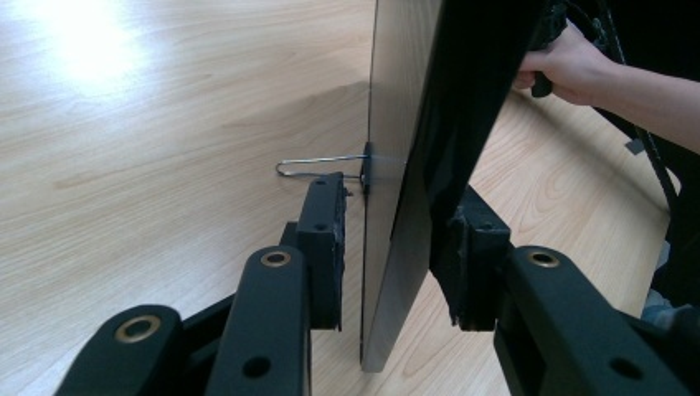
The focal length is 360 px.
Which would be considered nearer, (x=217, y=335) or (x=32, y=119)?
(x=217, y=335)

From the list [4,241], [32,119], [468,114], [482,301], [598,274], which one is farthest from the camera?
[598,274]

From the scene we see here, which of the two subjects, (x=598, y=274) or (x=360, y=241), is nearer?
(x=360, y=241)

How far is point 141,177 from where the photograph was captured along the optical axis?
0.240 meters

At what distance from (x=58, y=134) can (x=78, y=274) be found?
4.11 inches

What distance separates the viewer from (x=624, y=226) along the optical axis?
399 mm

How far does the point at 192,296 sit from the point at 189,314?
1.1 cm

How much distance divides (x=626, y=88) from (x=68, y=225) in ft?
1.692

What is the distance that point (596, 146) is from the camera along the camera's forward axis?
0.484m

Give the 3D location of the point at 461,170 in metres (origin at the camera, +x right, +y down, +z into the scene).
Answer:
(0.021, -0.005, 0.066)

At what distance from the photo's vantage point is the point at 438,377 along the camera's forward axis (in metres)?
0.232

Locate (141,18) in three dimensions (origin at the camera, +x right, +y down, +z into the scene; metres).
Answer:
(-0.192, -0.165, 0.327)

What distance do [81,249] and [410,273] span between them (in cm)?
20.2

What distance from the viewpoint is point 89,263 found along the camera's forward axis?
0.660 feet

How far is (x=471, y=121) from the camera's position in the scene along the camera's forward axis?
58mm

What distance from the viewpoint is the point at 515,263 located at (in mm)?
72

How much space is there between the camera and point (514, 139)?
424mm
